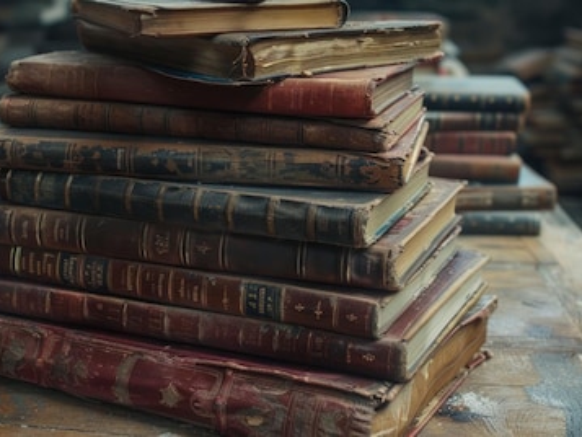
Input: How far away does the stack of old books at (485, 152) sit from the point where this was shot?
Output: 1.520 m or so.
